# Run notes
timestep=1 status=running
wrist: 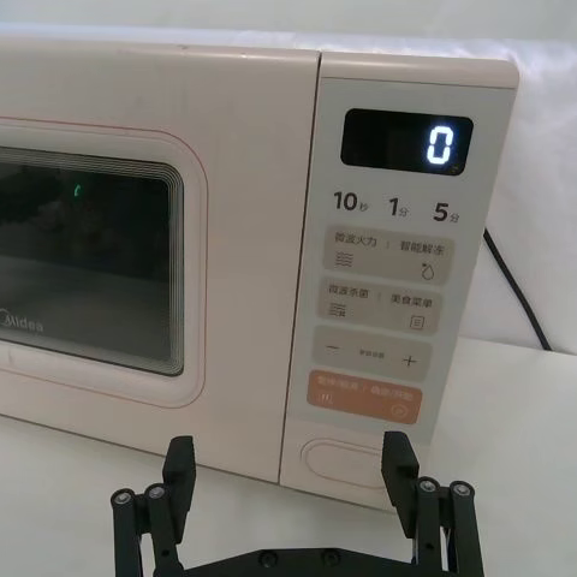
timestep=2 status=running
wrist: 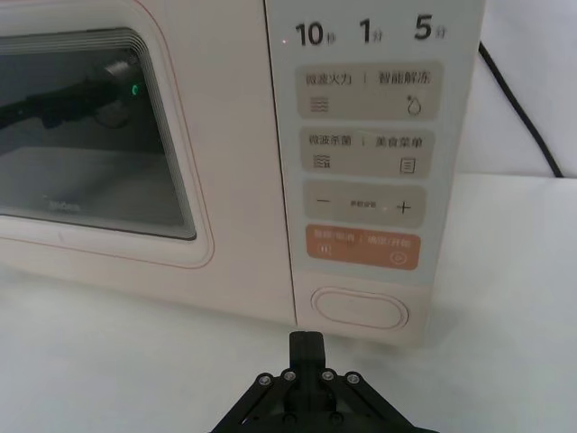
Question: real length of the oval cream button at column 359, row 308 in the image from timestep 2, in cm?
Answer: 5.7 centimetres

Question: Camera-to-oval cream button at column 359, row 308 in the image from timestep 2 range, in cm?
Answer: 21.2 centimetres

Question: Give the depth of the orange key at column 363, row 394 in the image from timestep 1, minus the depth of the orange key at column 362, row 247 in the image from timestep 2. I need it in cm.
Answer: 6.4 centimetres

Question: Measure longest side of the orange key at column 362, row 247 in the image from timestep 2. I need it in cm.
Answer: 5.9 centimetres

